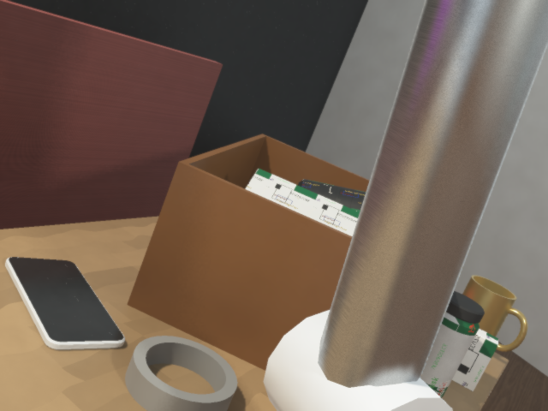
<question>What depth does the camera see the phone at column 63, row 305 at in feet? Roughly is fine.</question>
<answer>2 feet</answer>
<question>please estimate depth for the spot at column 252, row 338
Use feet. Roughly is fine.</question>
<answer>2 feet</answer>
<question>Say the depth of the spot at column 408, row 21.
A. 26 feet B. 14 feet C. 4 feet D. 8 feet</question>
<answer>B</answer>
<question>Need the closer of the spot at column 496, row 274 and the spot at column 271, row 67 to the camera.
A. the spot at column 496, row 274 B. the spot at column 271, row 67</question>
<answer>A</answer>
